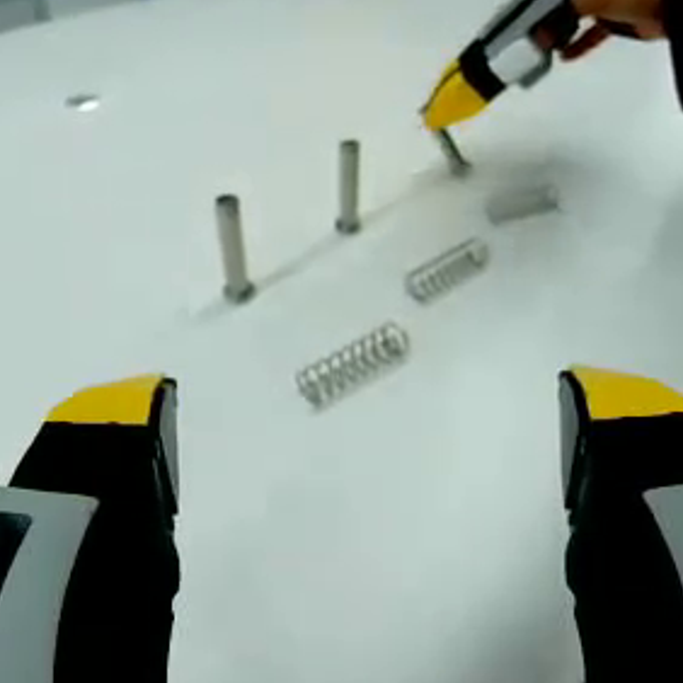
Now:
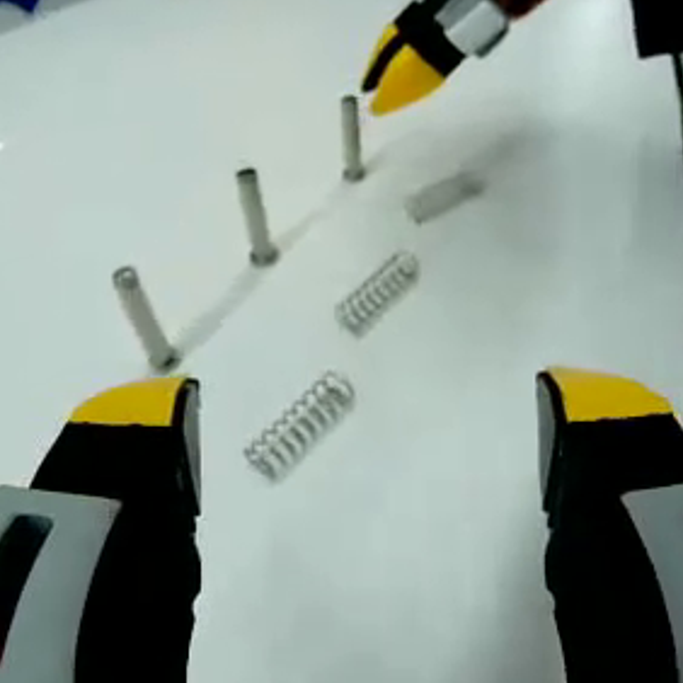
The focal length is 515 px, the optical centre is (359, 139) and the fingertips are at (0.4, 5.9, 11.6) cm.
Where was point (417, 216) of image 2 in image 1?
[494, 216]
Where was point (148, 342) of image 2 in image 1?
[231, 271]
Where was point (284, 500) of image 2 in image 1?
[325, 426]
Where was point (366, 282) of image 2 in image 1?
[439, 259]
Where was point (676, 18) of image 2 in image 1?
out of view
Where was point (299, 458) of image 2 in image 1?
[347, 393]
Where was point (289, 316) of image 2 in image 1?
[362, 276]
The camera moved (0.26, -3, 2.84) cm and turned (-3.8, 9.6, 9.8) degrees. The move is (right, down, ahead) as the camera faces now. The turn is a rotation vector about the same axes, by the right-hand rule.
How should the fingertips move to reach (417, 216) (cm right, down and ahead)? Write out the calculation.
In image 1: (494, 216)
Lens distortion: small
Without the rotation = (494, 216) rotated by (3.8, -9.6, -9.8) degrees = (412, 164)
Parallax in y = 164 − 216 = -52 px
Pixels from centre = 164 − 139 = 25 px
Depth = (focal length × move down − pixels from centre × move ahead) ÷ parallax = (515 × (-3) − 25 × 2.84) ÷ (-52) = (-1545 − 71) ÷ (-52) = -1616 ÷ (-52) = 31.1 cm
Right of the camera = (x − centre x) × depth ÷ focal length = (417 − 359) × 31.1 ÷ 515 = 3.5 cm
Down from the camera = (y − centre y) × depth ÷ focal length = (216 − 139) × 31.1 ÷ 515 = 4.6 cm
Offset = (right, down, depth) − fingertips = (3.5, 4.6, 31.1) − (0.4, 5.9, 11.6) = (3.1, -1.3, 19.5) cm
Between the fingers? no
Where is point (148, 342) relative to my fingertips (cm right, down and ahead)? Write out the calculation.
In image 1: (231, 271)
Lens distortion: too large to triangulate
Depth by eye ≈ 20.3 cm
Right of the camera ≈ -9.4 cm
Down from the camera ≈ 9.1 cm
Offset = (right, down, depth) − fingertips = (-9.4, 9.1, 20.3) − (0.4, 5.9, 11.6) = (-9.8, 3.2, 8.7) cm
Between the fingers? no
